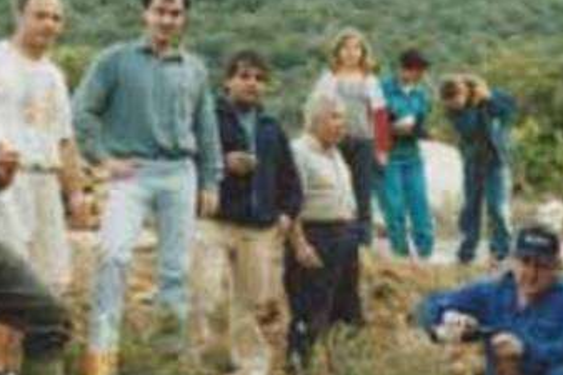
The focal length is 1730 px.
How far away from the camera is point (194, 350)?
8.90m

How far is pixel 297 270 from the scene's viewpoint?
916 cm

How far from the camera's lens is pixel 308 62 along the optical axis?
32461 millimetres

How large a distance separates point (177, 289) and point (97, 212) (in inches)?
142

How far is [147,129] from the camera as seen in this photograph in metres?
8.16

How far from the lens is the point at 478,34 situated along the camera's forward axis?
120 ft

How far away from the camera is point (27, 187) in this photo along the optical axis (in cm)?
797

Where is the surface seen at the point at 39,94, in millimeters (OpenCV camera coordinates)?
(-1118, -429, 8011)

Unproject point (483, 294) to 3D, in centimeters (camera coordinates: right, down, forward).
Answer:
(89, 47, 753)

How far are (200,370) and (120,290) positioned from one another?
0.91m

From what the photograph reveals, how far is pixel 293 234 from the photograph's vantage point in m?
8.97

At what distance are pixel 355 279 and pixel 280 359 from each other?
2.33ft

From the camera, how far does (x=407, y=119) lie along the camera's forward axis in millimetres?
11671

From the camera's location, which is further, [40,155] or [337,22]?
[337,22]

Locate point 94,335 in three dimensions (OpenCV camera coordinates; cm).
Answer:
(-85, 67, 780)

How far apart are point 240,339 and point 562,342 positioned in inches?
84.5

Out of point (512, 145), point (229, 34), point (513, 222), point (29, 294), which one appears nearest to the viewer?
point (29, 294)

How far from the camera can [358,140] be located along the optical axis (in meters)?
11.1

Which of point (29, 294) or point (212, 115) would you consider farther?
point (212, 115)

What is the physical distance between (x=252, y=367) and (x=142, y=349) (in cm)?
57

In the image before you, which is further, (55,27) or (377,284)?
(377,284)

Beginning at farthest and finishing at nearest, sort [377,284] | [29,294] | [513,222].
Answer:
[513,222]
[377,284]
[29,294]

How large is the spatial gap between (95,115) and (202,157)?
1.88ft
